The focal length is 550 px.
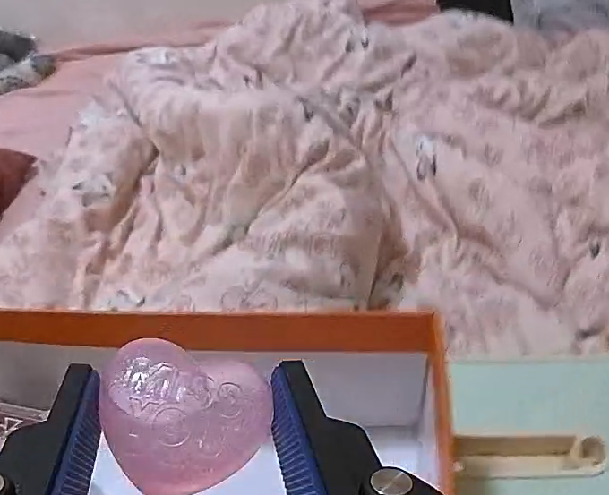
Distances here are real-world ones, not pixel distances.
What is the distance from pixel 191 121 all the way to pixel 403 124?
29.5cm

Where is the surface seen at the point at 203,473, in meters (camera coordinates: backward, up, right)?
(-0.113, -0.050, -0.021)

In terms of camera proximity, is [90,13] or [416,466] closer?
[416,466]

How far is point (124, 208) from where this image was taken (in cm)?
75.7

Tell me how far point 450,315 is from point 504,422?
339 millimetres

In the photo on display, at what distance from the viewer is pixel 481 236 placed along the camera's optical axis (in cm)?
60.9

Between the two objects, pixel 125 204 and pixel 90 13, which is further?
pixel 90 13

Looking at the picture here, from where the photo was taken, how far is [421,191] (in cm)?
67.0

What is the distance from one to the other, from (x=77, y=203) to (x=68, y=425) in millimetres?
671

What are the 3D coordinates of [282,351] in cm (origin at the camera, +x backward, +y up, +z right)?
(-19.4, -3.7, -0.7)

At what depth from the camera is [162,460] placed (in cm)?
11.1

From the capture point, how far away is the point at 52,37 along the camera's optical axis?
1396 millimetres

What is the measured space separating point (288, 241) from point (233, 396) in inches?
14.08

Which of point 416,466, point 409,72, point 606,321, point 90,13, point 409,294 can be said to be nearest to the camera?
point 416,466

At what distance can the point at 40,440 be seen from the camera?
82 millimetres

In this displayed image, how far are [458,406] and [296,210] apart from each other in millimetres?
320

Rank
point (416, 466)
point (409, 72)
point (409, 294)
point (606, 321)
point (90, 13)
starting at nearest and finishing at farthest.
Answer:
point (416, 466) < point (606, 321) < point (409, 294) < point (409, 72) < point (90, 13)

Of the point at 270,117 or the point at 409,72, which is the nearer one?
the point at 270,117

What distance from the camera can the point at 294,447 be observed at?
0.316ft

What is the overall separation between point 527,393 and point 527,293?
1.156 ft

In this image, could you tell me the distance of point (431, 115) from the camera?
0.753 m

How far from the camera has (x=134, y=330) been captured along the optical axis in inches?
7.66

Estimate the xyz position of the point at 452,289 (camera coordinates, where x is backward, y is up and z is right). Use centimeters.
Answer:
(-58.3, -4.5, 16.2)
